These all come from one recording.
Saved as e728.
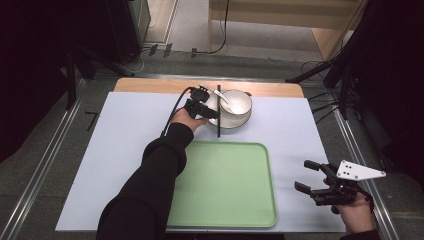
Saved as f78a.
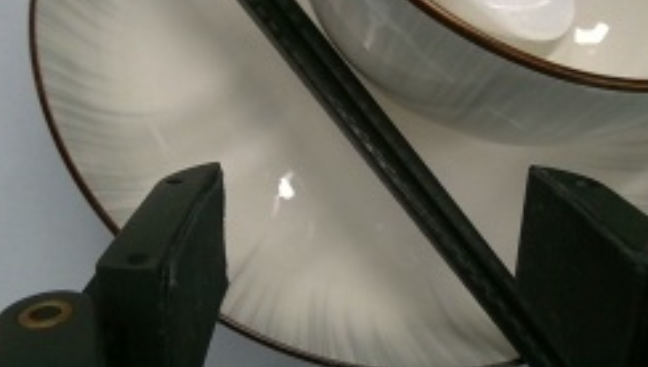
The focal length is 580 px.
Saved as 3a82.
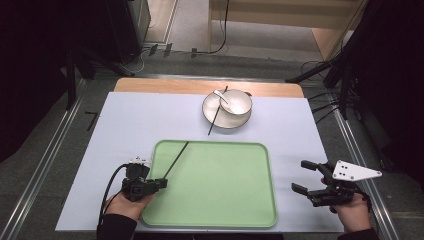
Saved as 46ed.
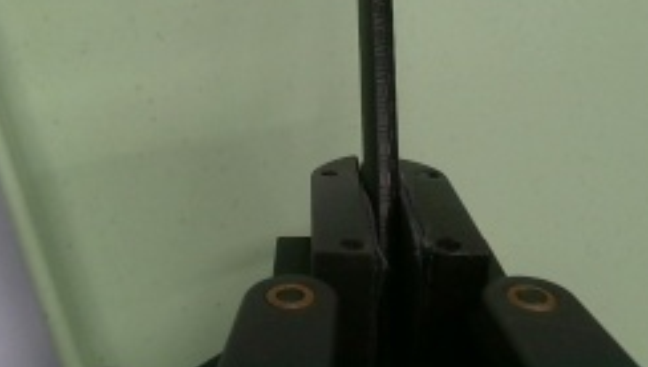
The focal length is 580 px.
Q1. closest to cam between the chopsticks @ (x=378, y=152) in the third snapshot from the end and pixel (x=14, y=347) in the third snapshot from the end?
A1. pixel (x=14, y=347) in the third snapshot from the end

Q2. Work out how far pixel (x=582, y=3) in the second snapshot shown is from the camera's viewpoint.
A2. about 0.175 metres

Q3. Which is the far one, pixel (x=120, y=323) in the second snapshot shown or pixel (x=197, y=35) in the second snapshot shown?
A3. pixel (x=197, y=35) in the second snapshot shown

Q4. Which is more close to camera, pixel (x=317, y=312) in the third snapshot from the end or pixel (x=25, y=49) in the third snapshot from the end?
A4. pixel (x=317, y=312) in the third snapshot from the end

